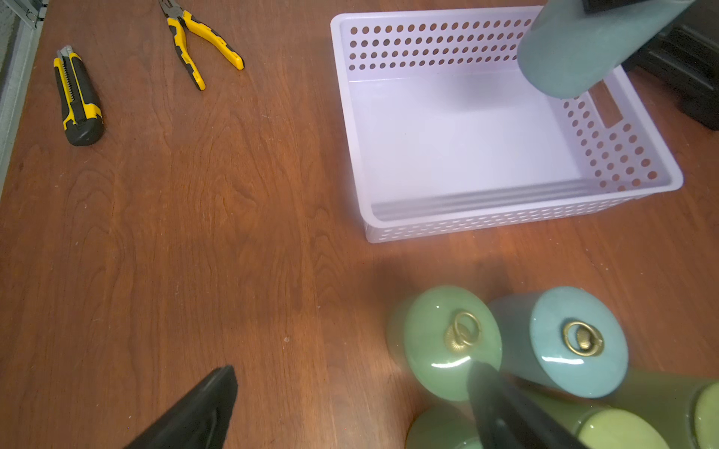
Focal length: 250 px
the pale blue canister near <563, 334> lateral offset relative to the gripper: 162 millimetres right
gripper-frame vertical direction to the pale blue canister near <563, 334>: down
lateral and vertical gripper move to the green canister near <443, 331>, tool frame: 67 millimetres right, 62 millimetres down
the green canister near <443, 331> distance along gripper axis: 74 millimetres
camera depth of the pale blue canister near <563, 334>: 195 millimetres
